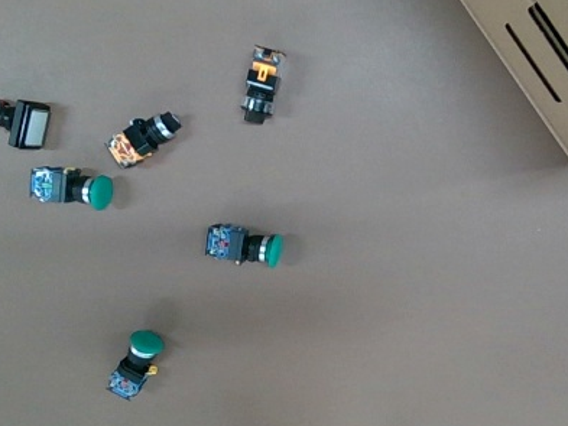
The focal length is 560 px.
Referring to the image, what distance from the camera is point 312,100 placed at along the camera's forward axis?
61.0 cm

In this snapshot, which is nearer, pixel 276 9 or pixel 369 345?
pixel 276 9

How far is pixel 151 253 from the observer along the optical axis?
662mm

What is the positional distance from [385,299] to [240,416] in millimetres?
230

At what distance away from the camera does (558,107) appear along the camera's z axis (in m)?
0.513

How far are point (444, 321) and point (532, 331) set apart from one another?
0.340 ft

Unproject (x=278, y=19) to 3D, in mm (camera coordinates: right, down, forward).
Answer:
(-5, -203, 602)

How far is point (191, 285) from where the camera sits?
2.172ft

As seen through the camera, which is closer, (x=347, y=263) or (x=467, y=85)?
(x=467, y=85)

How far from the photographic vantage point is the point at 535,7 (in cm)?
41.5

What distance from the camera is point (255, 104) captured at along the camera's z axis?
59.3 cm

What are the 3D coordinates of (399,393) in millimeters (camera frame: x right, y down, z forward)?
(138, 217, 649)

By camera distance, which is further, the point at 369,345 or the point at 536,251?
the point at 369,345

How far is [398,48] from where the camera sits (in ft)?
1.932

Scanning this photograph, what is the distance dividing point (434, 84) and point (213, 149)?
25.0 cm

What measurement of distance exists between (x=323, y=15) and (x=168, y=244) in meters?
0.305

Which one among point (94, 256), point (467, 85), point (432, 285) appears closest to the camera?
point (467, 85)

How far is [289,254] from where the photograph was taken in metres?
0.640

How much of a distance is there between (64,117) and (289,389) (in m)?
0.401

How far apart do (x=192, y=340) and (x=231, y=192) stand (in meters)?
0.184

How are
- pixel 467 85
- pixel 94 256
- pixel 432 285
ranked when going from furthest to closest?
1. pixel 94 256
2. pixel 432 285
3. pixel 467 85

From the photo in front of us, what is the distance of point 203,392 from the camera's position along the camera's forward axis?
682 millimetres

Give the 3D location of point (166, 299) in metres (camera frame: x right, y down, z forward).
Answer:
(-0.135, 0.102, 0.669)
